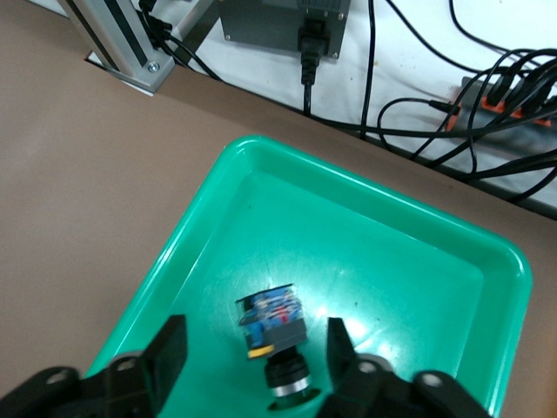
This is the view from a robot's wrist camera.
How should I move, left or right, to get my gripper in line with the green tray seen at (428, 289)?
Right.
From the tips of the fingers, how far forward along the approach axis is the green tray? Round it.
Around 10 cm.
